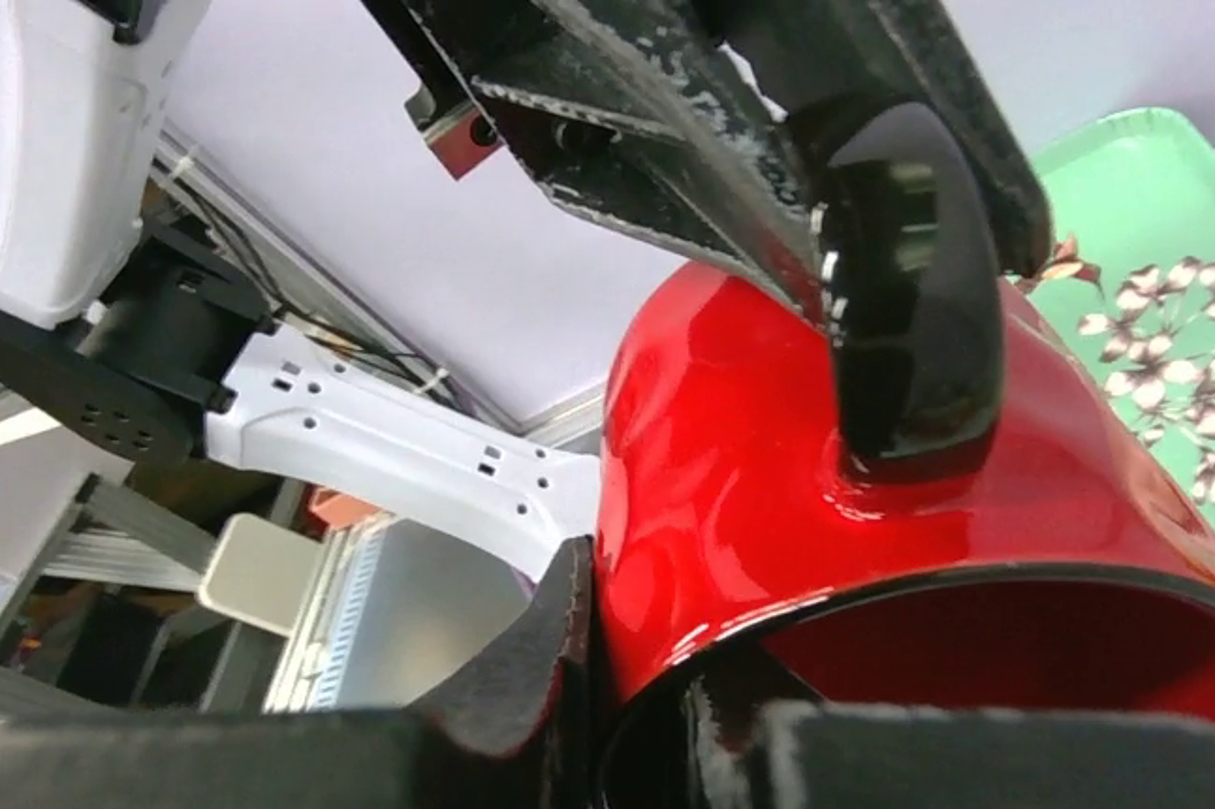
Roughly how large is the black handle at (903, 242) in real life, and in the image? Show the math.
Real span ≈ 3.9 cm
Edges: (884, 109), (936, 474)
Apparent span = √((936 − 884)² + (474 − 109)²) = 369 px
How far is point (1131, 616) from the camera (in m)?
0.123
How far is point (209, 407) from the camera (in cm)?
36.6
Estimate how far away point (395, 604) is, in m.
0.791
